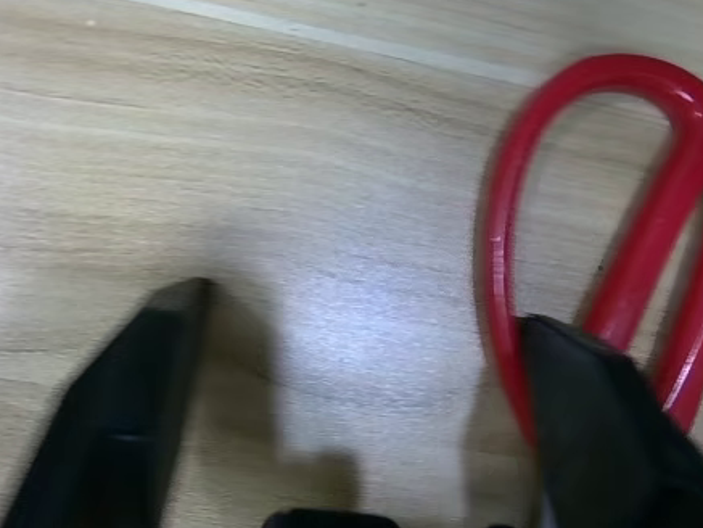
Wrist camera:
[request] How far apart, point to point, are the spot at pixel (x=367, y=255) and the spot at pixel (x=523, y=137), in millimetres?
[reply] 40 millimetres
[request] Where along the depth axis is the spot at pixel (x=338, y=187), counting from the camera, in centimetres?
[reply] It's about 14.2 centimetres away.
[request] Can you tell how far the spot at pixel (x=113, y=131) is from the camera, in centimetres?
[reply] Looks like 14.1 centimetres.
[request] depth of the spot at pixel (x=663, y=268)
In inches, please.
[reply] 5.3 inches or so.
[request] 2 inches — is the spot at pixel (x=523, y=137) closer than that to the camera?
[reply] No.
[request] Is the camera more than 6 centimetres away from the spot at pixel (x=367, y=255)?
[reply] Yes.
